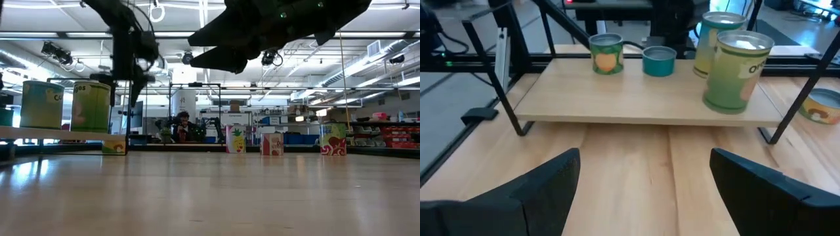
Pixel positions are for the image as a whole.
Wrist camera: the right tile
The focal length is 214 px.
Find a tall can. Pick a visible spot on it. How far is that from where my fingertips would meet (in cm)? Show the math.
Where the fingertips would meet: pixel (649, 155), depth ≈ 10.9 cm
Tall can: pixel (736, 70), depth ≈ 27.0 cm
Ahead = object depth − fingertip depth = 27.0 − 10.9 = 16.1 cm
Right of the fingertips ≈ 12.7 cm
Down from the fingertips ≈ -8.1 cm
Total distance = √(ahead² + right² + down²) = √(16.1² + 12.7² + (-8.1)²) = 22.0 cm
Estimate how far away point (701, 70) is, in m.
0.39
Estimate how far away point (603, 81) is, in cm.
39.5
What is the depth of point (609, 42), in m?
0.40
